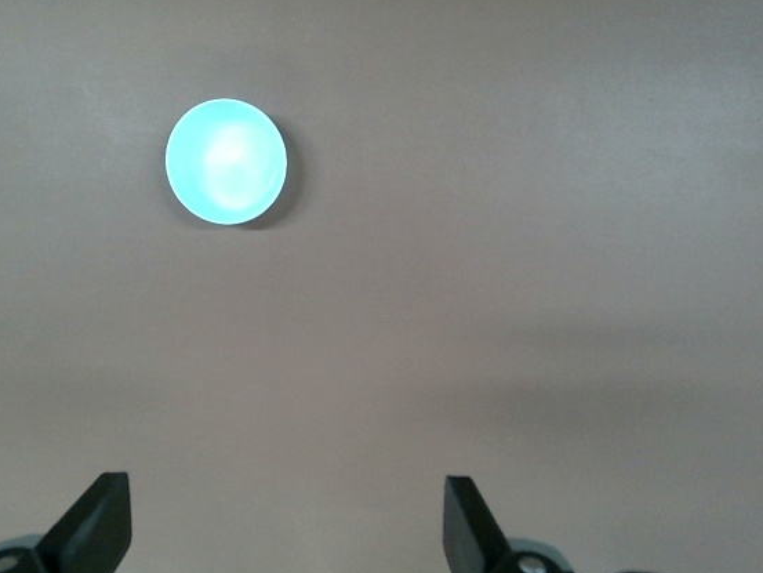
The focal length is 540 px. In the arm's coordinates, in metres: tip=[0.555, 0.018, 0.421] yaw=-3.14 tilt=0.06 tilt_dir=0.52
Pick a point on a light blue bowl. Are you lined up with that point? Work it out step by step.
Light blue bowl: pixel (224, 153)
Spot straight below the gripper: (335, 291)
Gap right in the picture ≈ -0.114 m
Gap up in the picture ≈ 0.146 m
Picture right, in the arm's axes = (cos(yaw), sin(yaw)) = (cos(-3.14), sin(-3.14)) = (-1.000, -0.002)
Picture up, in the arm's axes = (-sin(yaw), cos(yaw)) = (0.002, -1.000)
Move = gap right · picture right + gap up · picture up = -0.114 · (-1.000, -0.002) + 0.146 · (0.002, -1.000) = (0.114, -0.146) m
Target = tip + move = (0.555, 0.018) + (0.114, -0.146) = (0.669, -0.128) m
Length of the move = √(0.114² + (-0.146)²) = 0.185 m
Lined up (within 0.02 m)? 0.185 ≥ 0.02, so no
